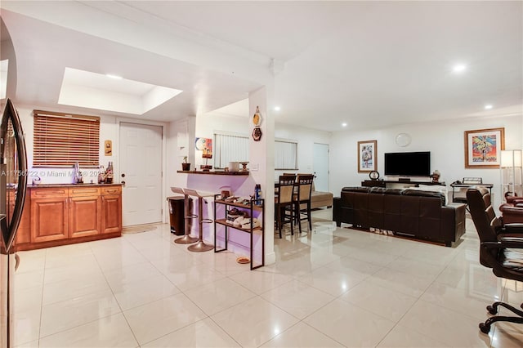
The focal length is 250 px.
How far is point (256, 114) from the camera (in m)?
3.091
